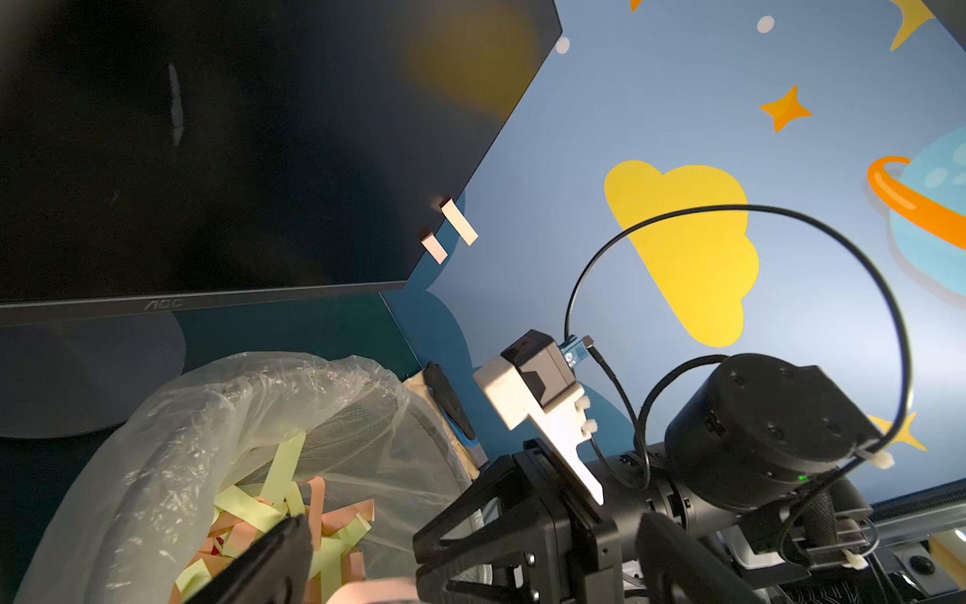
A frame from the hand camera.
Sideways move to line up with the bin at (183, 419), please. Report lengths in cm. Left: 14.5 cm.
Estimate how much forward motion is left before the fingertips draw even with the bin at (183, 419). Report lengths in cm. 6.9 cm.
